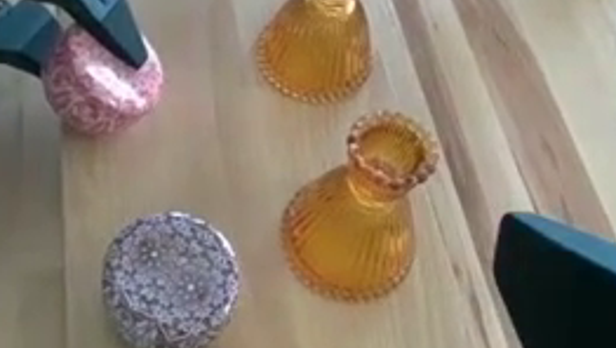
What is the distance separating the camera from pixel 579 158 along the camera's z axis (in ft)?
1.724

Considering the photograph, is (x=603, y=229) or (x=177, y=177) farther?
(x=603, y=229)

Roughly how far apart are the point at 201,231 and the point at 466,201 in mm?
199

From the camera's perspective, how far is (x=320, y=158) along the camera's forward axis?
0.439 meters

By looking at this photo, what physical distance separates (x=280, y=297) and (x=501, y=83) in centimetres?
24.5

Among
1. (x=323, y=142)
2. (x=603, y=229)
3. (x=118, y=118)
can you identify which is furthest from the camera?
(x=603, y=229)

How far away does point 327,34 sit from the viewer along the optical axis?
17.24 inches

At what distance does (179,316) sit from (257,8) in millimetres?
229

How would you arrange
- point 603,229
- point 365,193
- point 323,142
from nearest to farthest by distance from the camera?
point 365,193 < point 323,142 < point 603,229

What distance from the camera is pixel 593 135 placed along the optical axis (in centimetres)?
53.8

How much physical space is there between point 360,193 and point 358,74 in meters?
0.124

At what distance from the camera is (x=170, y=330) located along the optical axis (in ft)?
1.089

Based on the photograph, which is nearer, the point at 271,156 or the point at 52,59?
the point at 52,59

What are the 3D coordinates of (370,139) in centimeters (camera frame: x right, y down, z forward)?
(2.6, -1.6, 34.8)

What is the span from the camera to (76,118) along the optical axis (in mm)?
395

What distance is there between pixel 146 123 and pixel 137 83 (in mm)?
34

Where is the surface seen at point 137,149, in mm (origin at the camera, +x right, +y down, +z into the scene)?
(-96, -14, 420)

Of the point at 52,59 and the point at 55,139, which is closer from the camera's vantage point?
the point at 52,59

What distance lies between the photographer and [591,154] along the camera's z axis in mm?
529

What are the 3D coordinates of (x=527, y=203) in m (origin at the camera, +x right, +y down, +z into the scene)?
(0.131, 0.016, 0.502)

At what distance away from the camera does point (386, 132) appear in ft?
1.148

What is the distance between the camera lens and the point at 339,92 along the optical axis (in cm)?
46.2

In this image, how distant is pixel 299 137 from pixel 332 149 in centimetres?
2.0
